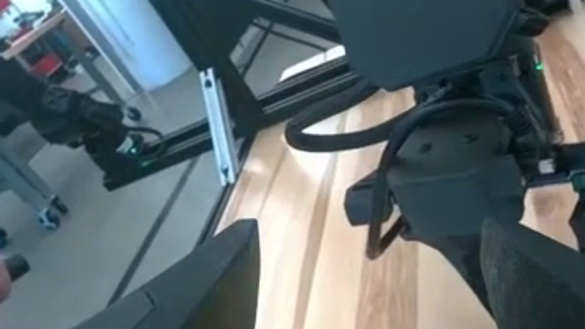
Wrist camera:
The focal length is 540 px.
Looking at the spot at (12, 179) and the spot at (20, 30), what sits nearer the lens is the spot at (12, 179).
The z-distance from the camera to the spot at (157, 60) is 4.54 m.
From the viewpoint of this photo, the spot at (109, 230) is 2.96 m away.
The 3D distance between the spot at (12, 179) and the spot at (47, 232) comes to 0.38 m.
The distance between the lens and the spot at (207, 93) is 0.69 m.
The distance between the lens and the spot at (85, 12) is 4.32 m.
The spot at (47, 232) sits 3.44 m from the camera.
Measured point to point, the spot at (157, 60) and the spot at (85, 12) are 0.66 m apart.
